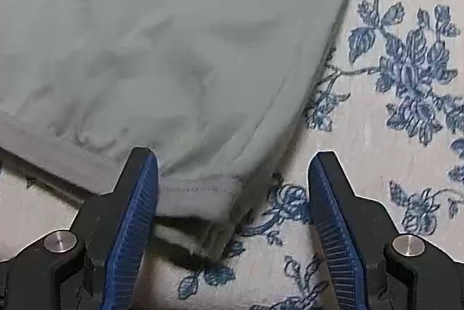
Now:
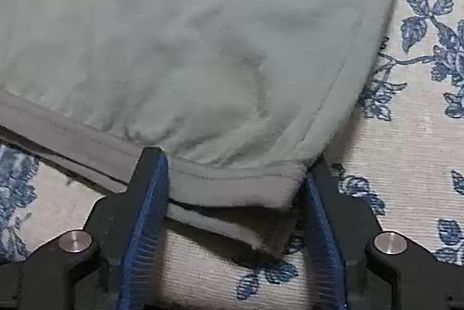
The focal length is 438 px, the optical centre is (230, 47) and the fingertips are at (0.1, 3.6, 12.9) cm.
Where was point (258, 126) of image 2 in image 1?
[198, 139]
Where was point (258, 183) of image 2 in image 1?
[196, 195]
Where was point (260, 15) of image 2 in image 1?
[211, 27]
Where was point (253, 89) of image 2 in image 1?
[196, 102]
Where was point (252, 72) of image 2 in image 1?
[198, 84]
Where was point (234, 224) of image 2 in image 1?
[175, 230]
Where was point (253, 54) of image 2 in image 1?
[200, 67]
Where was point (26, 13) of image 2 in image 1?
out of view
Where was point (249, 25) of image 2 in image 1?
[199, 37]
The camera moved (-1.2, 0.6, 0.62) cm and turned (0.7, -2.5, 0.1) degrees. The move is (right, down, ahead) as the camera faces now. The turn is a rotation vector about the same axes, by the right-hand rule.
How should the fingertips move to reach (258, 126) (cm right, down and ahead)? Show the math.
In image 1: (198, 139)
Lens distortion: small
Without the rotation = (198, 139) rotated by (-0.7, 2.5, -0.1) degrees = (217, 144)
Shift in x = 217 - 258 = -41 px
Pixels from centre = 217 - 230 = -13 px
Depth = (focal length * move right - pixels from centre * move ahead) / shift = (438 * (-1.2) - (-13) * 0.62) / (-41) = (-525.6 - (-8.06)) / (-41) = -517.54 / (-41) = 12.6 cm
Right of the camera = (x - centre x) * depth / focal length = (258 - 230) * 12.6 / 438 = 0.8 cm
Down from the camera = (y - centre y) * depth / focal length = (126 - 47) * 12.6 / 438 = 2.3 cm
Offset = (right, down, depth) - fingertips = (0.8, 2.3, 12.6) - (0.1, 3.6, 12.9) = (0.7, -1.3, -0.3) cm
Between the fingers? maybe
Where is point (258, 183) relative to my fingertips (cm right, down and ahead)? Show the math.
In image 1: (196, 195)
Lens distortion: small
Without the rotation = (196, 195) rotated by (-0.7, 2.5, -0.1) degrees = (215, 201)
Shift in x = 215 - 258 = -43 px
Pixels from centre = 215 - 230 = -15 px
Depth = (focal length * move right - pixels from centre * move ahead) / shift = (438 * (-1.2) - (-15) * 0.62) / (-43) = (-525.6 - (-9.3)) / (-43) = -516.3 / (-43) = 12.0 cm
Right of the camera: about 0.8 cm
Down from the camera: about 3.9 cm
Offset = (right, down, depth) - fingertips = (0.8, 3.9, 12.0) - (0.1, 3.6, 12.9) = (0.7, 0.3, -0.9) cm
Between the fingers? yes
